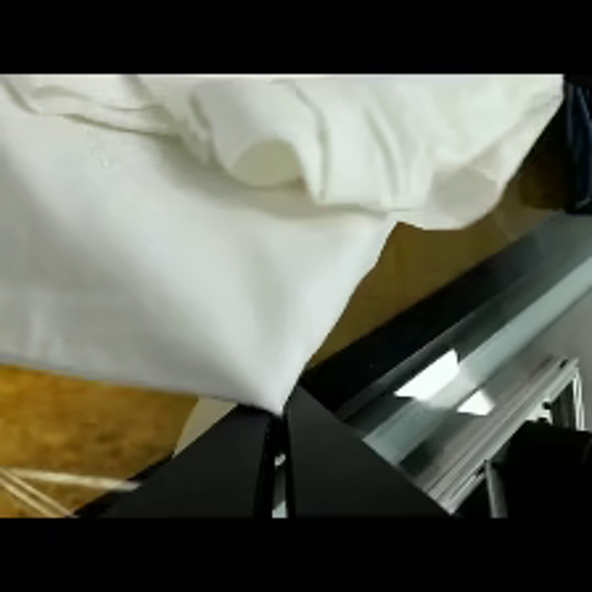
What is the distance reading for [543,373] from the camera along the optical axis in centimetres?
75.4

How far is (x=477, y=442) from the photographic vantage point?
638 mm

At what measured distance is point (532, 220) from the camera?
0.723 m

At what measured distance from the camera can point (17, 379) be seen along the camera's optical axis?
0.326m

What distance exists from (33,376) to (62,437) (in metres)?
0.039

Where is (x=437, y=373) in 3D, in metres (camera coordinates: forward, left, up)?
(0.602, -0.153, -0.065)

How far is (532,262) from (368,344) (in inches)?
11.95

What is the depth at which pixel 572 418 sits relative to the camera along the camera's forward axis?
2.568 ft

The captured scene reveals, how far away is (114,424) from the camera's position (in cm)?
36.6

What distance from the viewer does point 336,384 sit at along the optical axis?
20.04 inches

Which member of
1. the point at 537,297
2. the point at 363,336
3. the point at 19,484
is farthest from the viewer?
the point at 537,297

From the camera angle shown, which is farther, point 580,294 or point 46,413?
point 580,294

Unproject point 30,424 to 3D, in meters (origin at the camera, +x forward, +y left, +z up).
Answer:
(0.333, 0.129, -0.062)

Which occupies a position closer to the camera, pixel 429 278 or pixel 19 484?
pixel 19 484

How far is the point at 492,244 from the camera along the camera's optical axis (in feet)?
2.185

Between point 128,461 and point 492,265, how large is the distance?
454mm

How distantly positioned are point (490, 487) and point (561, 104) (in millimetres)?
423

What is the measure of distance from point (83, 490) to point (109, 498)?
0.058 ft

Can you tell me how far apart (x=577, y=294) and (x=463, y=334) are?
0.262 m

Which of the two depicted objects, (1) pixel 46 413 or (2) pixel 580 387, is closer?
(1) pixel 46 413

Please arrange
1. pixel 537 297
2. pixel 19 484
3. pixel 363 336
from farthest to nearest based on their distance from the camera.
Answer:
1. pixel 537 297
2. pixel 363 336
3. pixel 19 484

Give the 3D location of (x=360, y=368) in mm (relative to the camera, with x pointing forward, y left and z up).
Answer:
(529, -71, -52)

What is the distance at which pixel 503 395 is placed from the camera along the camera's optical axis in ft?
2.268
